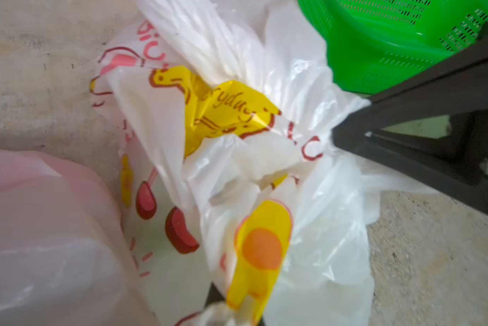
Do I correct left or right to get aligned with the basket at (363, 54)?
Right.
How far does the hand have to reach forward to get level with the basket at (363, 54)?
226 mm.
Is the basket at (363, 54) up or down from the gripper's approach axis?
Up.
